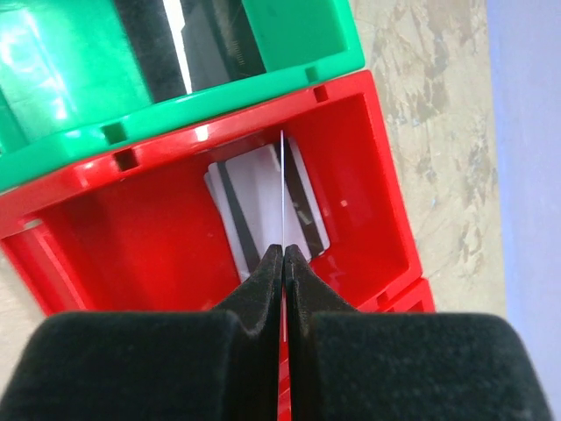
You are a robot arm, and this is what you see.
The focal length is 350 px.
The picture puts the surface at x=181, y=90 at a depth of 7.8 in.
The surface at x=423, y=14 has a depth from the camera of 11.8 in.
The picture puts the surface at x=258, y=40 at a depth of 8.6 in.
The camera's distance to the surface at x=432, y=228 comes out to 12.6 in.
